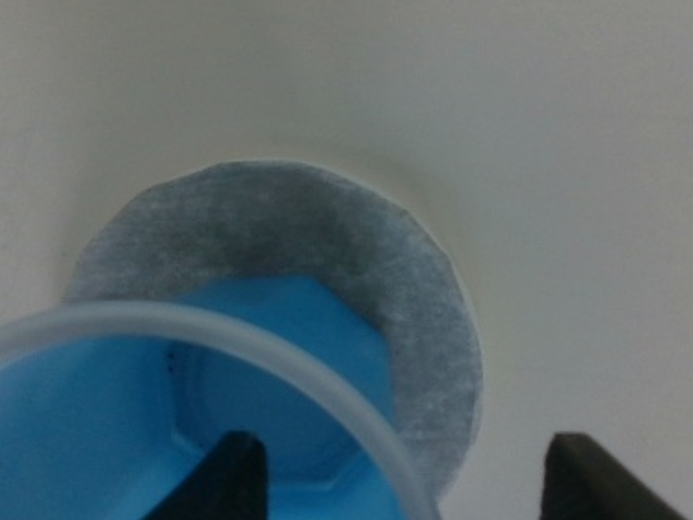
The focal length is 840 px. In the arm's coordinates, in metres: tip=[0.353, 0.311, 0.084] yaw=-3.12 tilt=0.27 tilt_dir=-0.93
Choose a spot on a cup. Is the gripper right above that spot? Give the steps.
Cup: pixel (41, 467)
Going straight down, the gripper lands at: (430, 393)
Gap right in the image ~ -0.071 m
Gap up in the image ~ -0.010 m
Image right, in the arm's axes = (cos(yaw), sin(yaw)) = (cos(-3.12), sin(-3.12)) = (-1.000, -0.022)
Image up, in the arm's axes = (-sin(yaw), cos(yaw)) = (0.022, -1.000)
Move = gap right * image right + gap up * image up = -0.071 * (-1.000, -0.022) + (-0.010) * (0.022, -1.000) = (0.071, 0.012) m
Goal = tip + move = (0.353, 0.311) + (0.071, 0.012) = (0.424, 0.323) m
Length of the move = sqrt(0.071**2 + 0.012**2) = 0.072 m
Lined up (within 0.02 m)? 0.072 >= 0.02, so no
